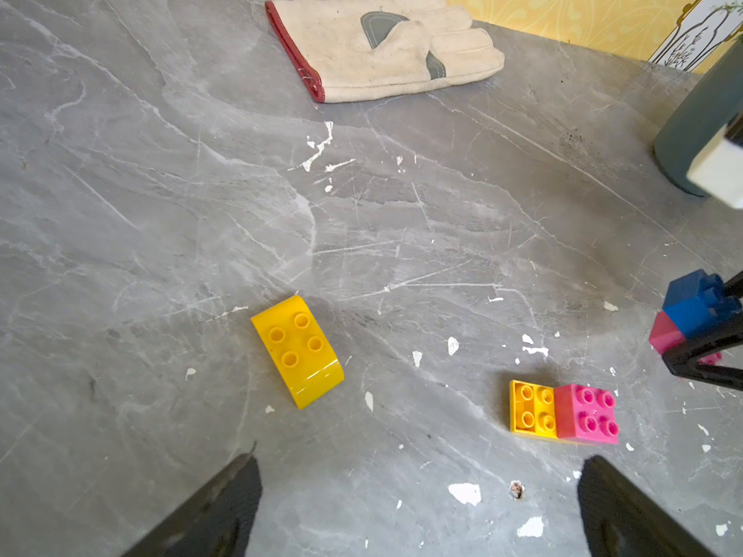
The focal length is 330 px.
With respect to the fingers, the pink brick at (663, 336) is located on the right.
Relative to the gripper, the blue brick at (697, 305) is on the right.
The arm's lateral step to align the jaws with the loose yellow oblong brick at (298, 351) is seventy millimetres to the left.
